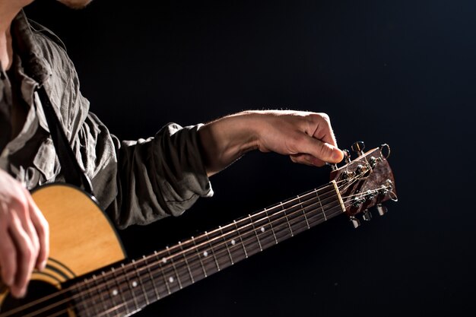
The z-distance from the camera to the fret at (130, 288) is 95.8 cm.
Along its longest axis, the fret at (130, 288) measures 5.6 cm.
